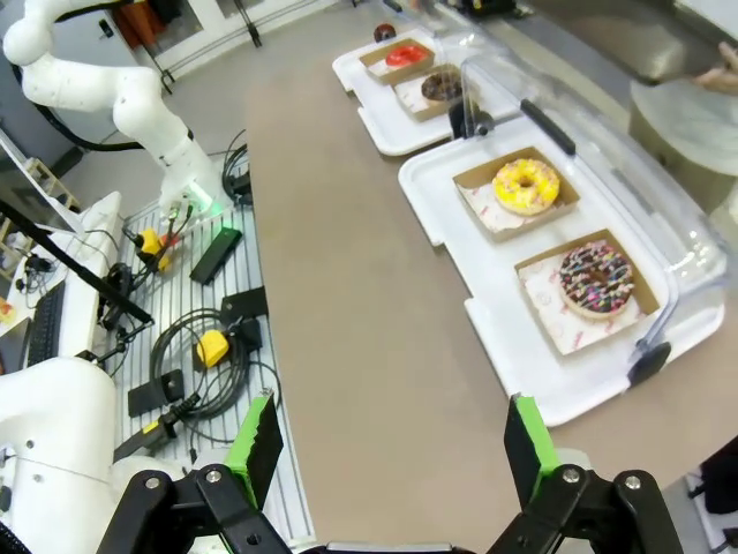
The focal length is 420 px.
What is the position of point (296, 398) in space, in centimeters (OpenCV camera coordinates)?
(-9.4, 14.3, 51.8)

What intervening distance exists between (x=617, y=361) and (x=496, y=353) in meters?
0.14

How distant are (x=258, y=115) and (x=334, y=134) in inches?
10.67

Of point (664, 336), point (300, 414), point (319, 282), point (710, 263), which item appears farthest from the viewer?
point (319, 282)

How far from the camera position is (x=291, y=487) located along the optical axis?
0.60m

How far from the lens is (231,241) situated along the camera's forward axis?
36.21 inches

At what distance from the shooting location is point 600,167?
1.104 feet

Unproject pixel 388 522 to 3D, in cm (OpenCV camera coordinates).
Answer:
(2.0, 25.7, 40.7)

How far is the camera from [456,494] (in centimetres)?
40.4

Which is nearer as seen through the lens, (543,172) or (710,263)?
(710,263)

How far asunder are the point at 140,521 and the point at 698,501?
1.24 meters

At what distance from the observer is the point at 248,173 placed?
3.305ft

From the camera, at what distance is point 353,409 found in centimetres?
49.1

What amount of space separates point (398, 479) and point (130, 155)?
144.64 inches

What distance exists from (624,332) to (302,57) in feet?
10.61

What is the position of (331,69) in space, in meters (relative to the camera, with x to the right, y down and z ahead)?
(-0.099, -0.553, 0.967)

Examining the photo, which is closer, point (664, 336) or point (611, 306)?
point (664, 336)

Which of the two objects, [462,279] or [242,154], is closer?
[462,279]

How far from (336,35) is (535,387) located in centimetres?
340.9

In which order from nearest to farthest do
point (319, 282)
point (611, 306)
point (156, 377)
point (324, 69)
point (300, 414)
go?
1. point (611, 306)
2. point (300, 414)
3. point (319, 282)
4. point (156, 377)
5. point (324, 69)

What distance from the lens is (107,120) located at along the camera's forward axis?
3.46 metres

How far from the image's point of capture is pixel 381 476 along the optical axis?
437mm

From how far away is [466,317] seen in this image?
512mm
